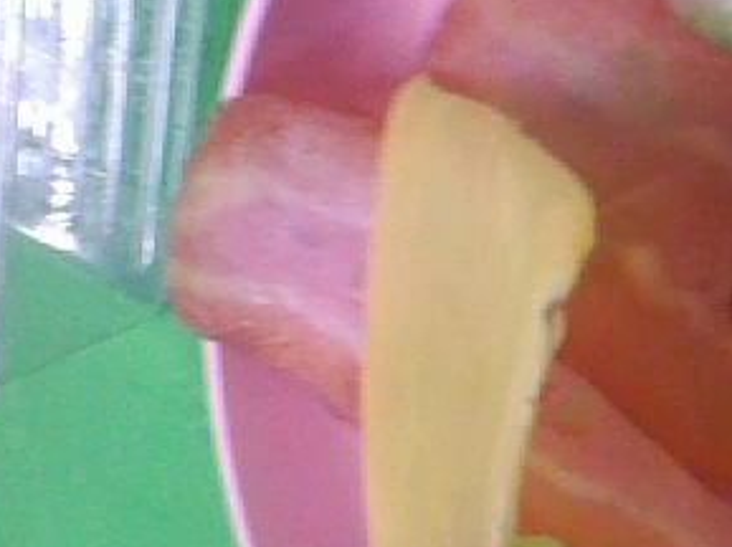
Distance from camera: which is greater, the spot at pixel 720,188 or the spot at pixel 59,211? The spot at pixel 59,211.
what's the real distance the spot at pixel 576,479 to the spot at pixel 59,211
[mm] Roughly is fine. Roughly 153 mm.
Does the spot at pixel 153,492 lie farther from the camera than the spot at pixel 702,11? True or false? True.
